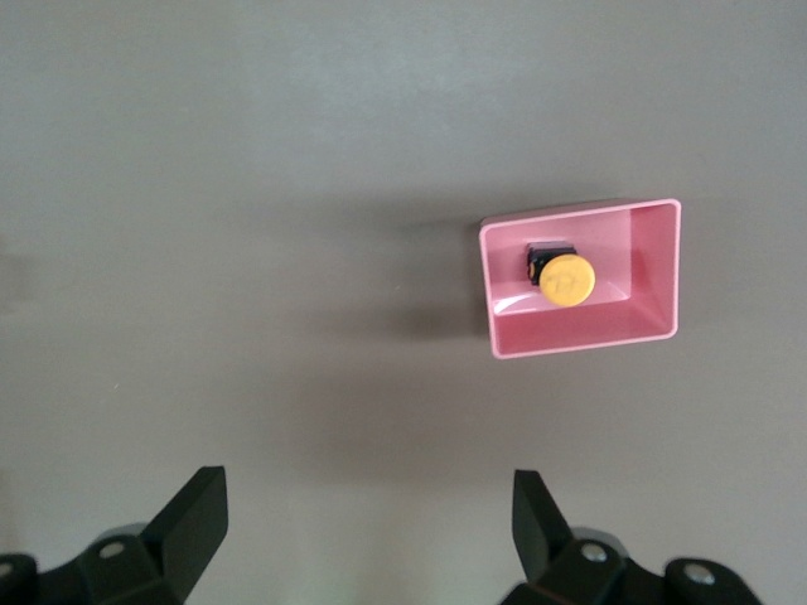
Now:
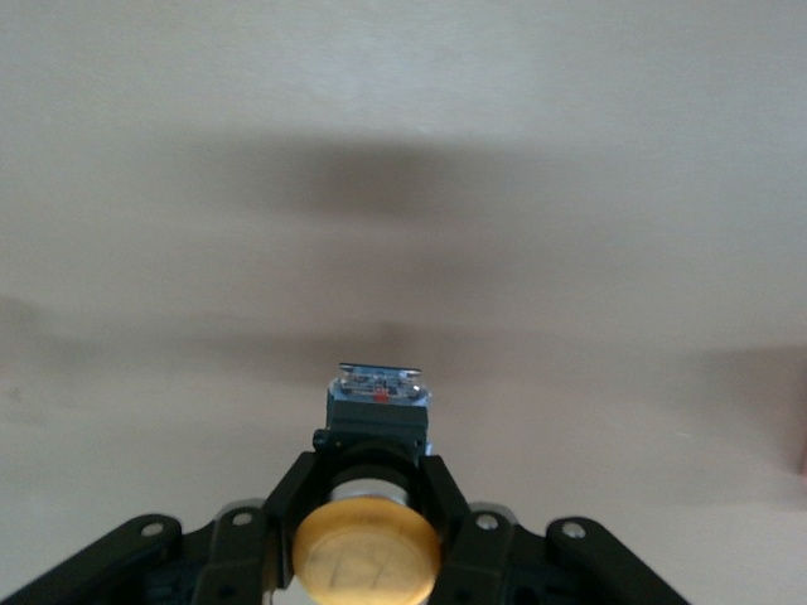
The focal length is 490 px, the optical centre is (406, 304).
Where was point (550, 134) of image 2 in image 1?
[254, 105]
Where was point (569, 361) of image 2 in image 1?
[306, 243]
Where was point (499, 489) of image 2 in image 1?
[289, 338]
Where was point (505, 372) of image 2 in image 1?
[269, 255]
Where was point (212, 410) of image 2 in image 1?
[105, 296]
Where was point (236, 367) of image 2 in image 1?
[113, 266]
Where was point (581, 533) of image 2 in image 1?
on the gripper
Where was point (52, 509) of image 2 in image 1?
[25, 373]
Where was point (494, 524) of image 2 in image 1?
on the gripper
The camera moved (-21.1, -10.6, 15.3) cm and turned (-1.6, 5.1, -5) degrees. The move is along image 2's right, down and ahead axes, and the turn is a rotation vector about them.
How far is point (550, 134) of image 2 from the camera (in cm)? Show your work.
Match in image 1: (254, 105)
Lens distortion: small
Without the rotation = (254, 105) rotated by (1.6, -5.1, 5) degrees = (222, 67)
Disparity in x = 222 − 550 = -328 px
Pixels from centre = 222 − 406 = -184 px
Depth = (focal length × move right − pixels from centre × move ahead) ÷ disparity = (490 × (-21.1) − (-184) × 15.3) ÷ (-328) = (-10339 − (-2815.2)) ÷ (-328) = -7523.8 ÷ (-328) = 22.9 cm
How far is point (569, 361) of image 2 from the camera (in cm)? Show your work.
Match in image 1: (306, 243)
Lens distortion: small
Without the rotation = (306, 243) rotated by (1.6, -5.1, 5) degrees = (266, 217)
Disparity in x = 266 − 569 = -303 px
Pixels from centre = 266 − 406 = -140 px
Depth = (focal length × move right − pixels from centre × move ahead) ÷ disparity = (490 × (-21.1) − (-140) × 15.3) ÷ (-303) = (-10339 − (-2142)) ÷ (-303) = -8197 ÷ (-303) = 27.1 cm
